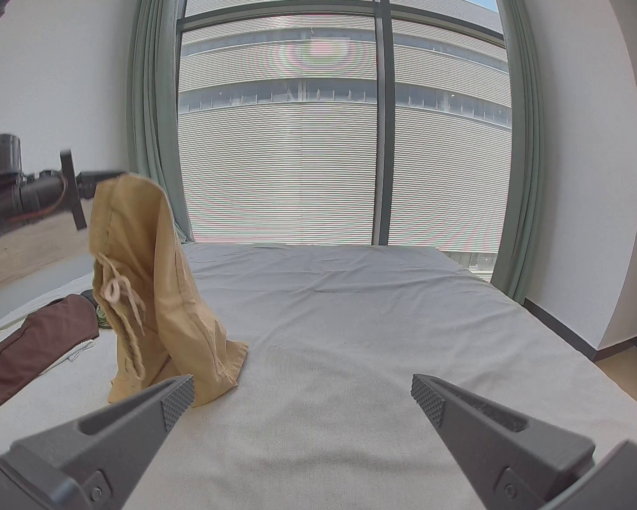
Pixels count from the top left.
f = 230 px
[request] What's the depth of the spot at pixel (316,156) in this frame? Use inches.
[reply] 57.8
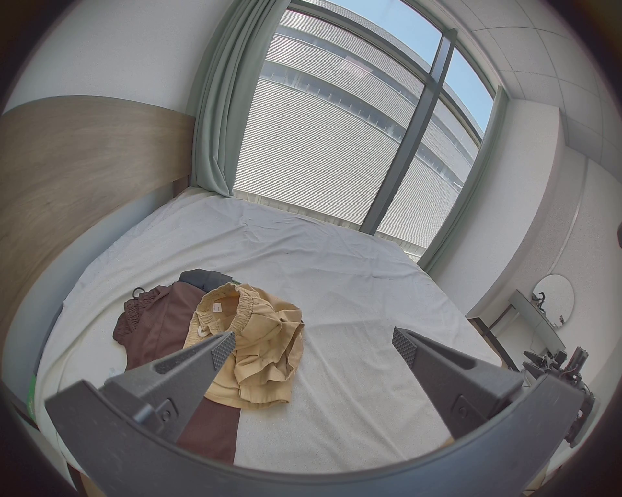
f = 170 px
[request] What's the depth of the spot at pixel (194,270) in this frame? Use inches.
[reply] 16.4
